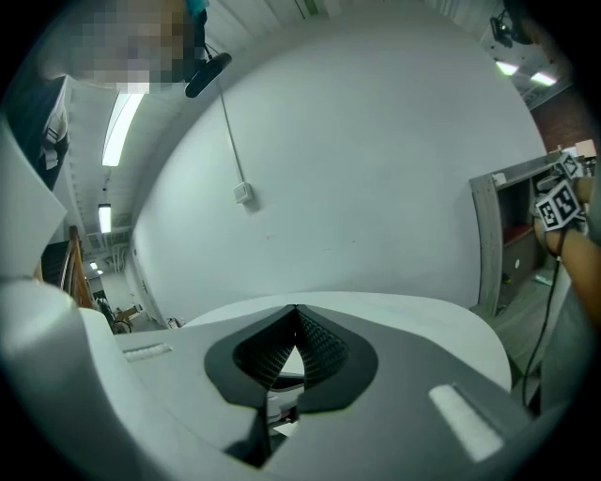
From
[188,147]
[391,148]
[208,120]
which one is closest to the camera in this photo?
[391,148]

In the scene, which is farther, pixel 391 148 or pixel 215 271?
pixel 215 271

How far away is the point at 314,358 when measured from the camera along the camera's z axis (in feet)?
0.25

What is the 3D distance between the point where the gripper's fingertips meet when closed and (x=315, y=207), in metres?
0.52

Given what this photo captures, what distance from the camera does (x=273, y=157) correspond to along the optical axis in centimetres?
61.4

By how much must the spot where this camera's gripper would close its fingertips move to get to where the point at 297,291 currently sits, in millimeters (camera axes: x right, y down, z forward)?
(0, 213, 576)

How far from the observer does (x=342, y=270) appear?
586 mm

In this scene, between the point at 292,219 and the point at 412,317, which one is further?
the point at 292,219

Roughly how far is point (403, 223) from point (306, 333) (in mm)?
563

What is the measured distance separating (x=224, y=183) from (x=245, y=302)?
699 mm

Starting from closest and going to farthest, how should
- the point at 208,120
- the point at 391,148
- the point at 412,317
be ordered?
the point at 412,317 < the point at 391,148 < the point at 208,120

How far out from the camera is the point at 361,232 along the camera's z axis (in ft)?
1.76

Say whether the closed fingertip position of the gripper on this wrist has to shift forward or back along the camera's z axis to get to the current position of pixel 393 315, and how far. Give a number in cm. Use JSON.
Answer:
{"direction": "forward", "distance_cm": 20.1}

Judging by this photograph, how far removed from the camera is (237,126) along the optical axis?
65.9 centimetres

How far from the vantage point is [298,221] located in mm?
623

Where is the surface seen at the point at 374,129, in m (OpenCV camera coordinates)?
(0.301, -0.434, 0.444)

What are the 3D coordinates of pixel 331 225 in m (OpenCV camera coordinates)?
(0.133, -0.051, 0.576)

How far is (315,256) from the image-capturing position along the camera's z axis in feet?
2.04

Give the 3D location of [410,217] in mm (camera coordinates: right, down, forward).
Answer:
(427, -79, 456)

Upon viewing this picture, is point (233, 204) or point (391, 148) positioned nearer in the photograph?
point (391, 148)

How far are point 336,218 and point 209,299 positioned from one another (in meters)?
1.13

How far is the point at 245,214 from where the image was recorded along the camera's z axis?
2.367 feet

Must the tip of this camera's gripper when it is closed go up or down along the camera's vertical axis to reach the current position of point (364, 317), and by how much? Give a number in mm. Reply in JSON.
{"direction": "down", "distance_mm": 169}

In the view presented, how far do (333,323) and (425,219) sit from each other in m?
0.60

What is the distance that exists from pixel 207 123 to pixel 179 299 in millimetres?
1756

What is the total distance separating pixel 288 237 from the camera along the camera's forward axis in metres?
0.65

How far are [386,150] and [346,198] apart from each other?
252mm
